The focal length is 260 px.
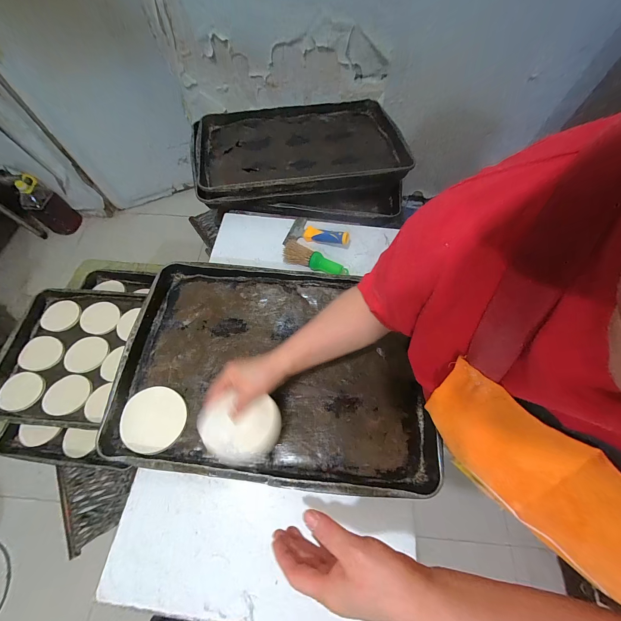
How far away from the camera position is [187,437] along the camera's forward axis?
0.48m

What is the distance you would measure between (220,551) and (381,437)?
0.32m

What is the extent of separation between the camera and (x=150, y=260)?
1.62 metres

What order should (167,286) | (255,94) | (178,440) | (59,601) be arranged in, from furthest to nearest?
(59,601) > (255,94) > (167,286) > (178,440)

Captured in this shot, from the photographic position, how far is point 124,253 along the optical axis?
155.0 cm

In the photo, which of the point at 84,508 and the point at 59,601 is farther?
the point at 59,601

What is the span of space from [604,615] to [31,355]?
118.8cm

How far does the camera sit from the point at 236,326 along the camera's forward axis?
57.9cm

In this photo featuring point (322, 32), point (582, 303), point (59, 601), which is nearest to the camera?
point (582, 303)

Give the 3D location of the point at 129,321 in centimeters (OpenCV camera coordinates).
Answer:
(-55.5, 3.3, 80.9)

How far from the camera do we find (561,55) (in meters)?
0.82

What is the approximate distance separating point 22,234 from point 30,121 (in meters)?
0.54

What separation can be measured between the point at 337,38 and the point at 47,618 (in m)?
2.17

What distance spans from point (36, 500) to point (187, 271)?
1.32 meters

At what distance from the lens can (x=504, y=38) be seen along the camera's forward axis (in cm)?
85.3

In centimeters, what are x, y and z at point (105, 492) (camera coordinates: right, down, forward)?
(-66.9, 59.1, 86.0)

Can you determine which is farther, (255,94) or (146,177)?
(146,177)

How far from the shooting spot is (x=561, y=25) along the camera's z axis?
0.78m

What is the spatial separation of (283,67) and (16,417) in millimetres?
1186

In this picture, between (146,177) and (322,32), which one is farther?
(146,177)

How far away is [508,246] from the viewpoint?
0.18 metres

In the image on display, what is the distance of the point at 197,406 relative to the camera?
511 millimetres

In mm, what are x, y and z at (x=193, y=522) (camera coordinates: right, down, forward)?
(-194, 349, 436)
